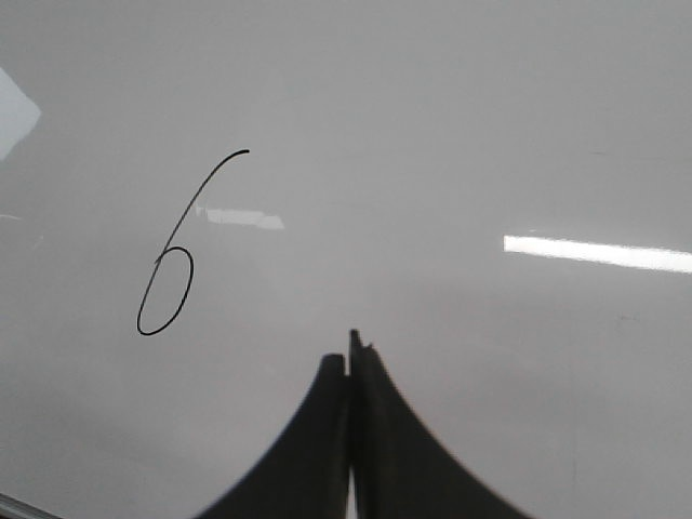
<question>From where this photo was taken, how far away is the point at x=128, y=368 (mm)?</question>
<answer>452</answer>
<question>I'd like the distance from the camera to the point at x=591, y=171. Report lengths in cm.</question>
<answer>33.1</answer>
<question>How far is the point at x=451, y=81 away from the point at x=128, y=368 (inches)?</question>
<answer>13.6</answer>
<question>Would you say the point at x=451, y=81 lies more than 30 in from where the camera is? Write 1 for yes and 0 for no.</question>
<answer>0</answer>
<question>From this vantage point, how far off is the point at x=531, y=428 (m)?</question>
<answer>0.330</answer>
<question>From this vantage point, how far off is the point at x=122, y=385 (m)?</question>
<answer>0.453</answer>
